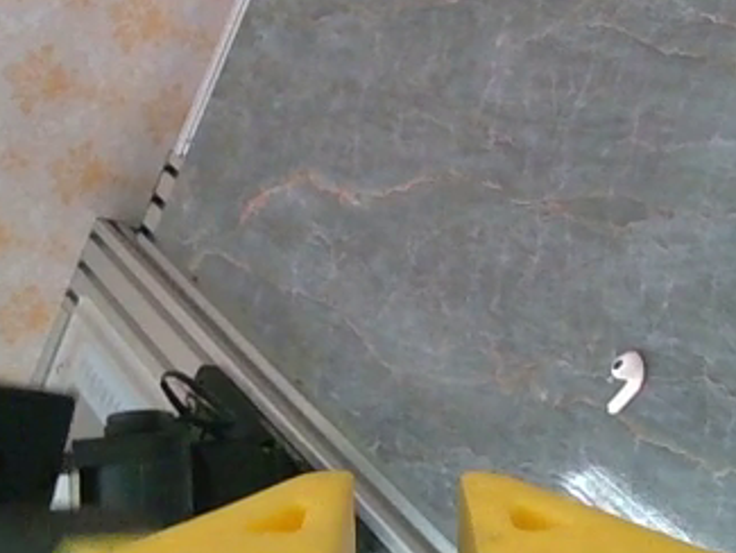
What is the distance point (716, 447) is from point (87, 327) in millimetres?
559

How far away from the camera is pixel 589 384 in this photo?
1.490 feet

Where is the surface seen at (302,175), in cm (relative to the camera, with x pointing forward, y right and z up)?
(61.8, -4.6, 7.1)

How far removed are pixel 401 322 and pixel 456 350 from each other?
45 mm

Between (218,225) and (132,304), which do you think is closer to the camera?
(218,225)

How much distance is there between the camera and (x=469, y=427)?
1.651 feet

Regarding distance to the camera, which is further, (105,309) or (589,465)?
(105,309)

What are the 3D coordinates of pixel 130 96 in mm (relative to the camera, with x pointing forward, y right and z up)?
(762, -205, 156)

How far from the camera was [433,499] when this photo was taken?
0.517 m

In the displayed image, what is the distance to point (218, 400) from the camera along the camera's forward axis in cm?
64.7

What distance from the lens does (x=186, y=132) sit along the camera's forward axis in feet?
2.426

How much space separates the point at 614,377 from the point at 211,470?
247 millimetres

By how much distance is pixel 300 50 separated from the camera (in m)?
0.633

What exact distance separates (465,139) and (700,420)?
20.8 cm

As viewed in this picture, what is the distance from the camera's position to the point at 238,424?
613 millimetres

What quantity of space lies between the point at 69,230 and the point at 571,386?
19.88 inches

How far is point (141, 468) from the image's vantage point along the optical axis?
0.508 m

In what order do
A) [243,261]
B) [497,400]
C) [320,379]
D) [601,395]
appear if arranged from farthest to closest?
1. [243,261]
2. [320,379]
3. [497,400]
4. [601,395]

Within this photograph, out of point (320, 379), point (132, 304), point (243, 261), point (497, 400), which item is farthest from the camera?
point (132, 304)

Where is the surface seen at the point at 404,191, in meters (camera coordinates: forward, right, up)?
(0.552, 0.023, 0.054)

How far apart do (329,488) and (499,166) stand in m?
0.431

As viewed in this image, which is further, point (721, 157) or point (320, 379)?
point (320, 379)

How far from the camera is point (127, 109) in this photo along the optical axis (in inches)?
30.18
